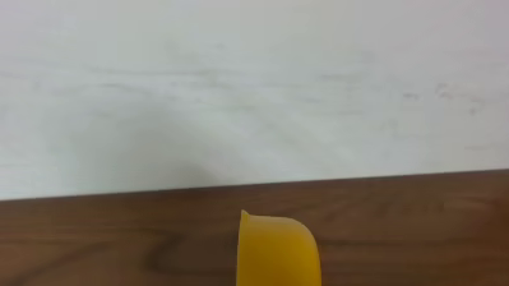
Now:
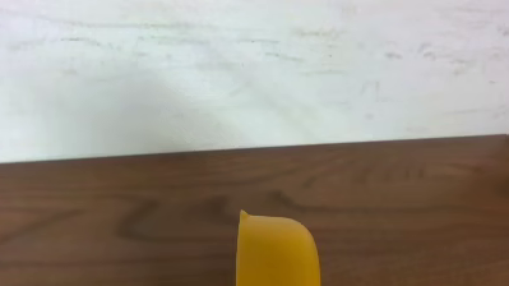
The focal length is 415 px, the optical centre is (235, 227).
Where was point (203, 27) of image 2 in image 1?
[231, 73]
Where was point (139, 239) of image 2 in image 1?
[166, 272]
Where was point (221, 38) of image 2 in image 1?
[247, 83]
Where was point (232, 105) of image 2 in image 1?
[256, 143]
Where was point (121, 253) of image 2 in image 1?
out of view
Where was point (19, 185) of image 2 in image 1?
[52, 219]
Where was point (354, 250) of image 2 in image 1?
[375, 284]
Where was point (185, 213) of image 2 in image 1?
[210, 247]
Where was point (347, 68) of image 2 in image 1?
[366, 108]
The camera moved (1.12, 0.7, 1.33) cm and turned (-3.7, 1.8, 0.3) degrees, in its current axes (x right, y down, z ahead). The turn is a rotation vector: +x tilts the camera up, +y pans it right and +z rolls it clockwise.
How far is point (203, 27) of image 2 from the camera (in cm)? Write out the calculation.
In image 1: (231, 73)
Lens distortion: small
With the camera's turn undone = (231, 73) rotated by (3.7, -1.8, -0.3) degrees = (217, 42)
Disparity in y = 42 - 27 = 15 px
Pixels from centre = 42 - 227 = -185 px
Depth = (focal length * move down - pixels from centre * move ahead) / disparity = (415 * 0.7 - (-185) * 1.33) / 15 = (290.5 - (-246.05)) / 15 = 536.55 / 15 = 35.8 cm
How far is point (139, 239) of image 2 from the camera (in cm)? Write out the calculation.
In image 1: (166, 272)
Lens distortion: small
With the camera's turn undone = (166, 272) rotated by (3.7, -1.8, -0.3) degrees = (153, 246)
Disparity in x = 153 - 139 = 14 px
Pixels from centre = 153 - 235 = -82 px
Depth = (focal length * move right - pixels from centre * move ahead) / disparity = (415 * 1.12 - (-82) * 1.33) / 14 = (464.8 - (-109.06)) / 14 = 573.86 / 14 = 41.0 cm
